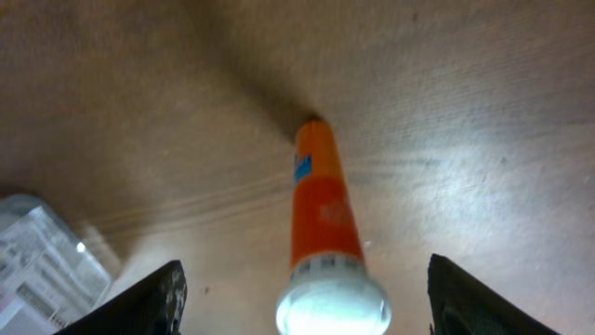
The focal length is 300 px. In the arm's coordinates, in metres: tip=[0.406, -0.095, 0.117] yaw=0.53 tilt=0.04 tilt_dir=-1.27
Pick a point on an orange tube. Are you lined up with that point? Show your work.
Orange tube: pixel (323, 228)
Spot straight below the gripper: (294, 277)
Error right in the picture ≈ 0.010 m
Error up in the picture ≈ 0.006 m
Picture right, in the arm's axes = (cos(yaw), sin(yaw)) = (cos(0.53), sin(0.53)) = (0.863, 0.506)
Picture up, in the arm's axes = (-sin(yaw), cos(yaw)) = (-0.506, 0.863)
Move = error right × picture right + error up × picture up = 0.010 × (0.863, 0.506) + 0.006 × (-0.506, 0.863) = (0.006, 0.010) m
Target = tip + move = (0.406, -0.095) + (0.006, 0.010) = (0.412, -0.085) m
Length of the move = √(0.006² + 0.010²) = 0.012 m
Lined up (within 0.02 m)? 0.012 < 0.02, so yes
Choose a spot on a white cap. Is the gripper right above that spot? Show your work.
White cap: pixel (333, 302)
Spot straight below the gripper: (294, 277)
Error right in the picture ≈ 0.012 m
Error up in the picture ≈ 0.000 m
Picture right, in the arm's axes = (cos(yaw), sin(yaw)) = (cos(0.53), sin(0.53)) = (0.863, 0.506)
Picture up, in the arm's axes = (-sin(yaw), cos(yaw)) = (-0.506, 0.863)
Move = error right × picture right + error up × picture up = 0.012 × (0.863, 0.506) + 0.000 × (-0.506, 0.863) = (0.010, 0.006) m
Target = tip + move = (0.406, -0.095) + (0.010, 0.006) = (0.416, -0.089) m
Length of the move = √(0.010² + 0.006²) = 0.012 m
Lined up (within 0.02 m)? 0.012 < 0.02, so yes
